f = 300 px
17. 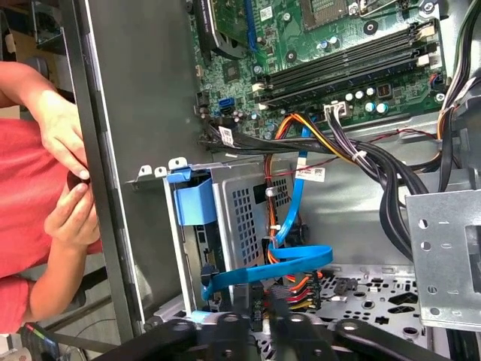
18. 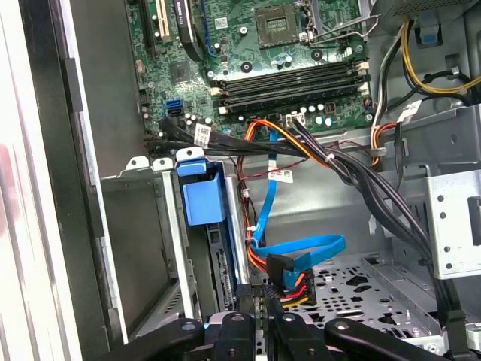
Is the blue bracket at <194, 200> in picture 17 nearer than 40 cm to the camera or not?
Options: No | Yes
Yes
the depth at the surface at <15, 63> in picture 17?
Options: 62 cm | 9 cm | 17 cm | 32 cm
62 cm
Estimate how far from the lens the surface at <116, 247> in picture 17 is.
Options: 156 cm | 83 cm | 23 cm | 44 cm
23 cm
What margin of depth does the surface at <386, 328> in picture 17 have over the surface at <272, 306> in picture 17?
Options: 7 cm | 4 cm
7 cm
